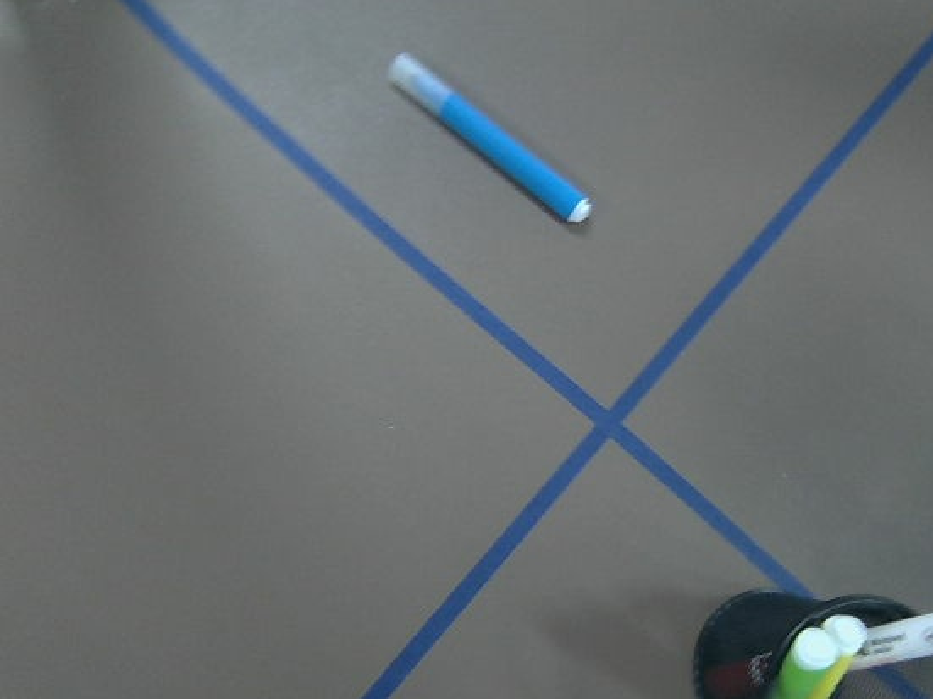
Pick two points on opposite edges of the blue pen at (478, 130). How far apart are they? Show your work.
Real size: about 14.2 cm
Edges: (393, 63), (586, 216)
Size in pixels = sqrt((586 - 393)^2 + (216 - 63)^2) = 246 px
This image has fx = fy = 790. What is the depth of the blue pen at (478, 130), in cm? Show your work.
Distance from the camera = focal length * real size / size in pixels = 790 * 14.2 / 246 = 45.6 cm
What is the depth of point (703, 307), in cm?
44.4
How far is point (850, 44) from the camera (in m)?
0.471
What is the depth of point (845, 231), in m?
0.456
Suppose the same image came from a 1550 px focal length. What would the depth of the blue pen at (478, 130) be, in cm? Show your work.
Distance from the camera = focal length * real size / size in pixels = 1550 * 14.2 / 246 = 89.5 cm
